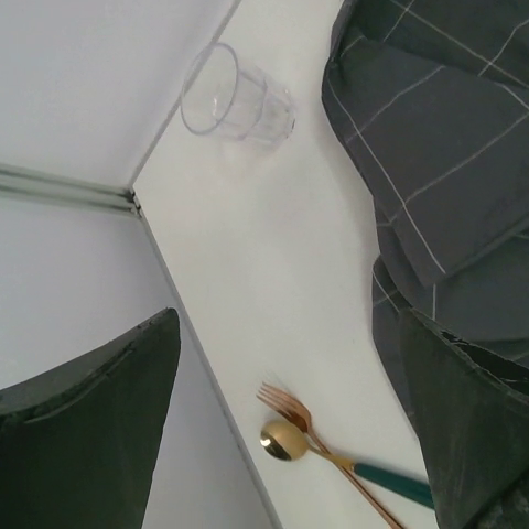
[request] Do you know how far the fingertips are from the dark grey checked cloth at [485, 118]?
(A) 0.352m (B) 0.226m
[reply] B
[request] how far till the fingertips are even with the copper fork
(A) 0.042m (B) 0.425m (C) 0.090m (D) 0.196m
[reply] C
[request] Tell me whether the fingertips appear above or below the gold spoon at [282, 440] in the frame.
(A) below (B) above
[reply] B
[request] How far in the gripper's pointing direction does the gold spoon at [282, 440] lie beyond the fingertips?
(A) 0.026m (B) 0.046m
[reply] B
